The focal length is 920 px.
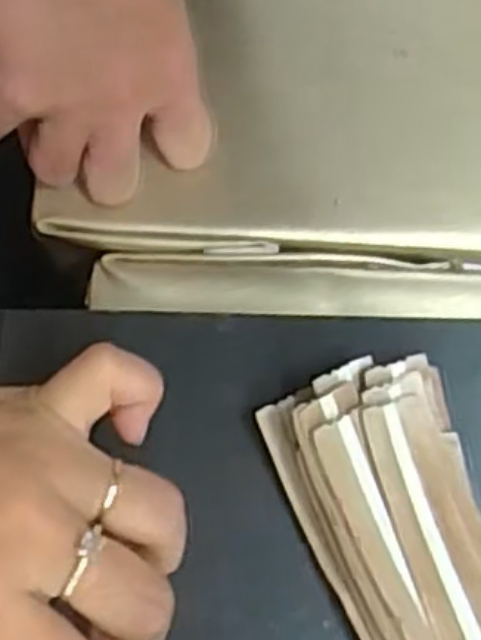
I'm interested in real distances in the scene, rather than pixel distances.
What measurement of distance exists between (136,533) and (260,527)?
0.201ft

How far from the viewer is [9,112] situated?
31.1 cm

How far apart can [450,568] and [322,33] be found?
0.215 meters

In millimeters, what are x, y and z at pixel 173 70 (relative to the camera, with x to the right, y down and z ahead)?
(-24, -90, 322)

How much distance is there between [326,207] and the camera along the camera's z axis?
1.192ft

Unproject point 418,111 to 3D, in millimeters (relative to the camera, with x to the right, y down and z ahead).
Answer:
(74, -87, 374)

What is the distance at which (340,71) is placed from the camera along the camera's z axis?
0.376 metres

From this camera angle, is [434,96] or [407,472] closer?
[407,472]

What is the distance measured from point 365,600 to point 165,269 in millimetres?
139

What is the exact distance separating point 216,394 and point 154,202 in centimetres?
8.6

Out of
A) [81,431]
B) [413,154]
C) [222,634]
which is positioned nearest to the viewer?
[81,431]

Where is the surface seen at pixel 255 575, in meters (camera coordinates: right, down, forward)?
(0.005, 0.079, 0.308)

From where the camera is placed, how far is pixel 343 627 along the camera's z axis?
0.305 m

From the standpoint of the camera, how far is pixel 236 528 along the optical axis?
0.310 metres

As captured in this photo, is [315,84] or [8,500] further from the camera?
[315,84]

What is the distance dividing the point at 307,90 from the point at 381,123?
34 mm

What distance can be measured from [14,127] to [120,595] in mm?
166

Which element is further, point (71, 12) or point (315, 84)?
point (315, 84)

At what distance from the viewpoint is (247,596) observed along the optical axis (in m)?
0.306

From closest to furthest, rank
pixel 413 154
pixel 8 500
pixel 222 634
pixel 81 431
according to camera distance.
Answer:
pixel 8 500
pixel 81 431
pixel 222 634
pixel 413 154

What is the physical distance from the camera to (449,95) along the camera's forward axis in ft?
1.238

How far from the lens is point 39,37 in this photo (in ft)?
0.943

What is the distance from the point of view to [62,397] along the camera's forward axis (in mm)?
269
